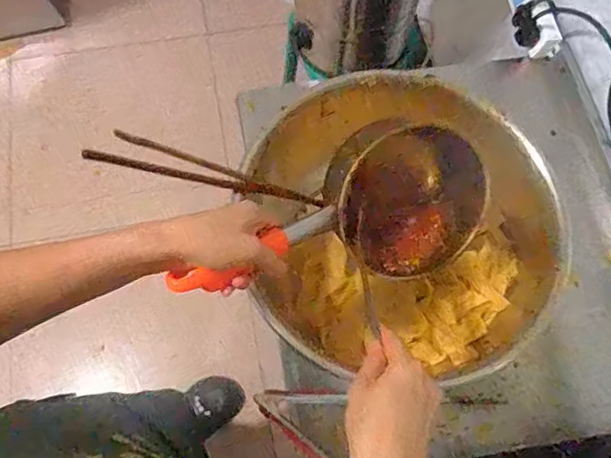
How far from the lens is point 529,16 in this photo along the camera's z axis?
0.872 metres

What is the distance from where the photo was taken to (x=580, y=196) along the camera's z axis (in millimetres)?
848

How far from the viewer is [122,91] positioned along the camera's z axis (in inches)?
63.95

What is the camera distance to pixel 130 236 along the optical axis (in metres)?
0.390

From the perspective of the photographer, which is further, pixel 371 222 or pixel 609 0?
pixel 609 0

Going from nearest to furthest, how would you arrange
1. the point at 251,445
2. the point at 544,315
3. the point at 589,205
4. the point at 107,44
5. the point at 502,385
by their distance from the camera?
the point at 544,315, the point at 502,385, the point at 589,205, the point at 251,445, the point at 107,44

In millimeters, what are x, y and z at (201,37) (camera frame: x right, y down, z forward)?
(-323, -593, 1617)

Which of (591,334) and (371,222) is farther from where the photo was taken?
(591,334)

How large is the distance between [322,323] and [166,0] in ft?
4.416

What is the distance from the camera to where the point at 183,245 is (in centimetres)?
39.7

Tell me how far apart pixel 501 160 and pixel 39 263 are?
56.6cm

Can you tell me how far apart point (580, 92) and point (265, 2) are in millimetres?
1052

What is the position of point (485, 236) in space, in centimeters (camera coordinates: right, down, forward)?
(24.3, 1.0, 70.6)

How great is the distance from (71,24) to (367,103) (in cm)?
126.3

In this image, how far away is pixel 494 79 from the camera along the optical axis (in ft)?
3.208

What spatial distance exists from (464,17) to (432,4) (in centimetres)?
8.7

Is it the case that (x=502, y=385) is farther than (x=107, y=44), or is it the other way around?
(x=107, y=44)

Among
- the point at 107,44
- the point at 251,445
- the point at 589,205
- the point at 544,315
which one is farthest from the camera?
the point at 107,44

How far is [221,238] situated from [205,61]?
1.331 m

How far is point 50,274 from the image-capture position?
37.6cm

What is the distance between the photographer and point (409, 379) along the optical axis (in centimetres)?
38.5

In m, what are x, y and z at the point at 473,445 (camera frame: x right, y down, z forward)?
(0.218, 0.281, 0.678)

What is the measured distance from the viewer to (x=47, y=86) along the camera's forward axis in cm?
159.1
